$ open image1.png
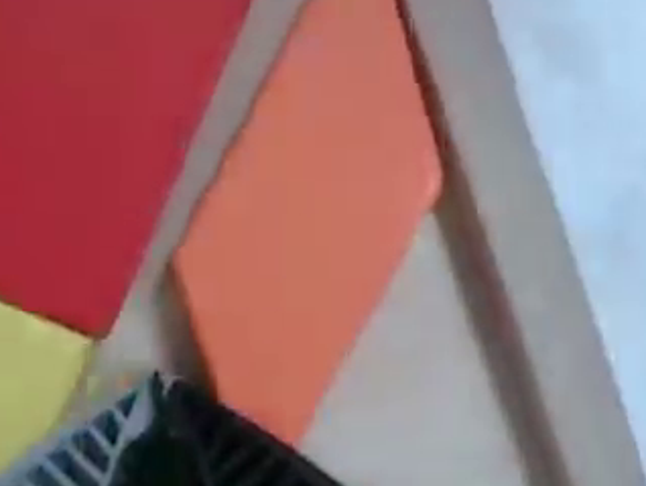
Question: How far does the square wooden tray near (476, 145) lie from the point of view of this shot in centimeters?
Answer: 11.4 cm

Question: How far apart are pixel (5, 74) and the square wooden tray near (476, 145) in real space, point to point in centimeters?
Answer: 5.6 cm

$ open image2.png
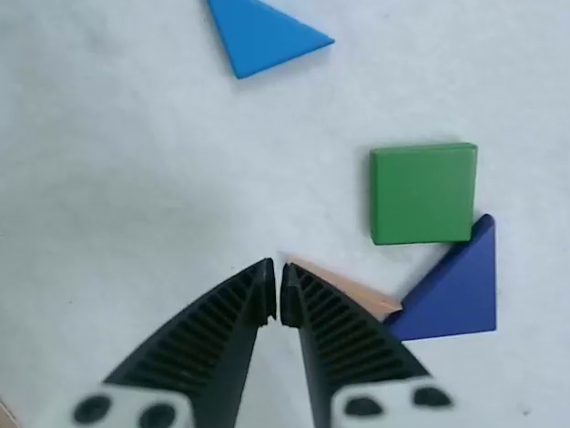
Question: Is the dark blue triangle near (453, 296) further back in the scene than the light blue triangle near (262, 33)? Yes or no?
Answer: Yes

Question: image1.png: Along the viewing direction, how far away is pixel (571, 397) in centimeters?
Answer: 12.0 cm

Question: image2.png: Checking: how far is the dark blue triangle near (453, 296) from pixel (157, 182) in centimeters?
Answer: 12.1 cm

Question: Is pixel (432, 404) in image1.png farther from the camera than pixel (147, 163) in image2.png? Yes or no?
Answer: No

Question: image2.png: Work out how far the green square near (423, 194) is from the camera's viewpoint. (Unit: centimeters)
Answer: 14.4 cm

